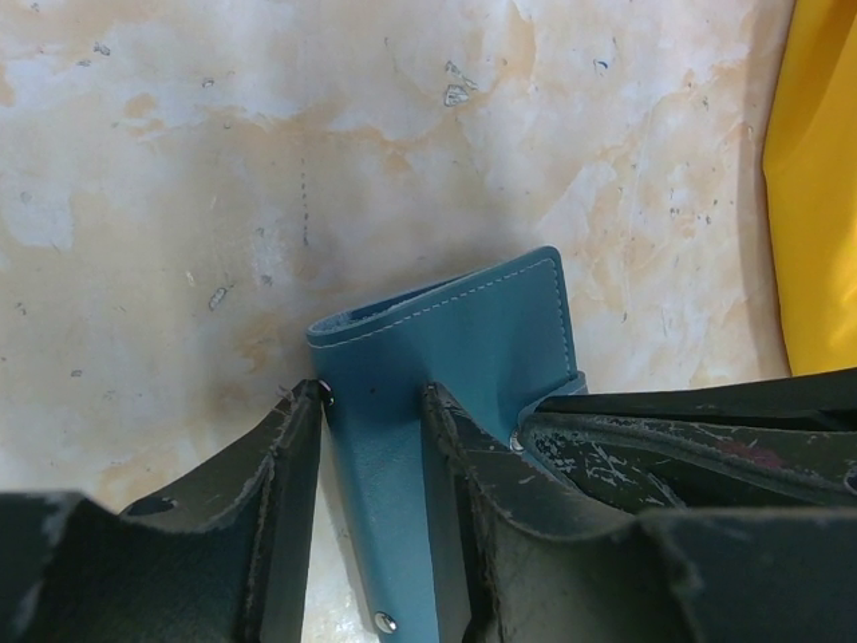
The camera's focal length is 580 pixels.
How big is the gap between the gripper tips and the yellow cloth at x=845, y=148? The fingertips are 19.2 cm from the yellow cloth at x=845, y=148.
